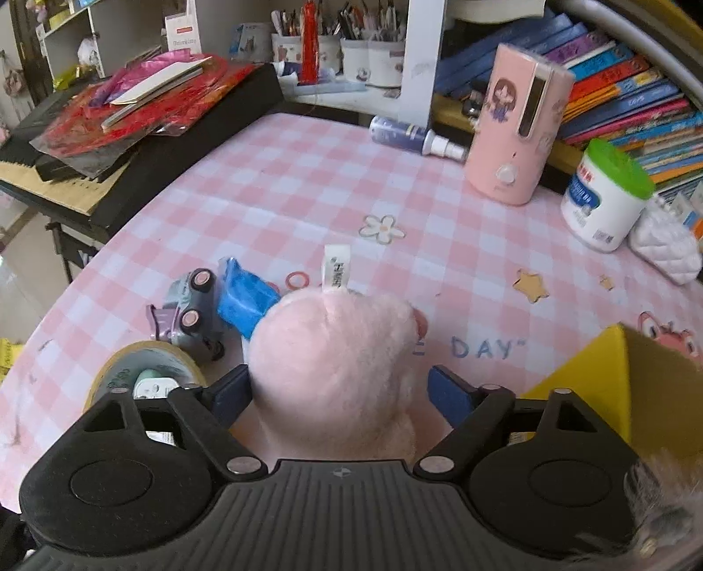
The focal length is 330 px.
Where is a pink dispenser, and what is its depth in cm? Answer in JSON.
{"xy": [514, 128], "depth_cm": 25.1}
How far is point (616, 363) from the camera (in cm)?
8.5
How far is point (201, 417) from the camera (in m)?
0.074
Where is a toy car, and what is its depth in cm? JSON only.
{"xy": [193, 312], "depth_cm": 18.1}
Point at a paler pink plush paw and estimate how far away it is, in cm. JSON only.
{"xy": [334, 365], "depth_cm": 11.1}
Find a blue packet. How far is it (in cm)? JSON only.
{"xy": [246, 299], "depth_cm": 18.6}
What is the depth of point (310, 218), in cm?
29.4
